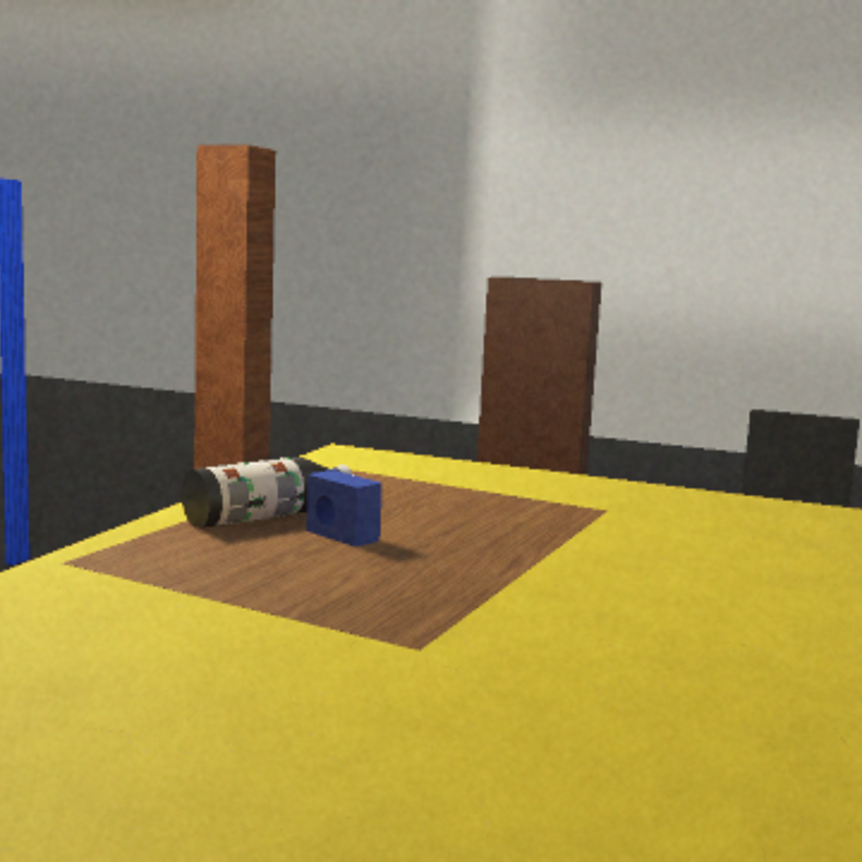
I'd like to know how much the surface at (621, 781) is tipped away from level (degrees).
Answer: 0°
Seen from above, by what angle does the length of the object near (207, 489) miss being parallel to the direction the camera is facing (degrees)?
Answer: 49°
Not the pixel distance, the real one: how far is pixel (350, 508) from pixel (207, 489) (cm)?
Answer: 14.7 cm
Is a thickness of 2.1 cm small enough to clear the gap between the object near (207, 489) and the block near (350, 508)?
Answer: Yes
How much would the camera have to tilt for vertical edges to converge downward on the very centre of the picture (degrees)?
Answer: 80°
